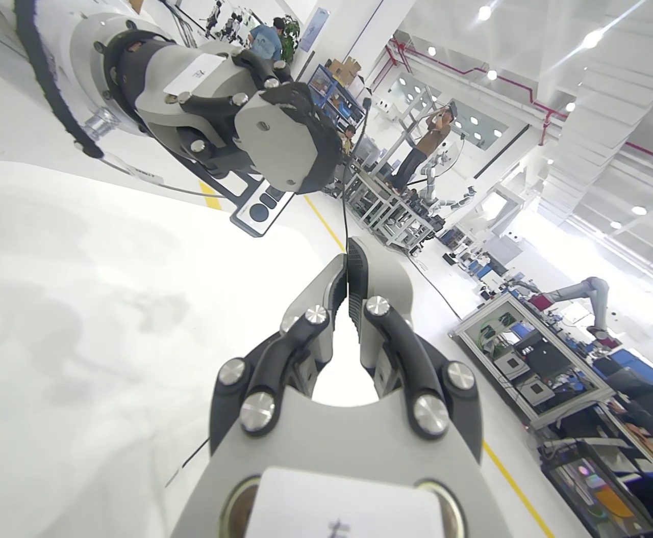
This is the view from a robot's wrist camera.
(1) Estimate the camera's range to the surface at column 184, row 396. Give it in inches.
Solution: About 10.4 in.
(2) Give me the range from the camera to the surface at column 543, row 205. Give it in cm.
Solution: Depth: 588.6 cm.
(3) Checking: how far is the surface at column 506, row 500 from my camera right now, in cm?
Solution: Close to 148.2 cm.
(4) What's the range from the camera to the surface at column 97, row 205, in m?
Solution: Close to 0.361 m.
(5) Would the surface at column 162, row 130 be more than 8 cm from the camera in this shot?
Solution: yes
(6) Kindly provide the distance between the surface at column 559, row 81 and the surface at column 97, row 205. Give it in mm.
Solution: ~6431 mm
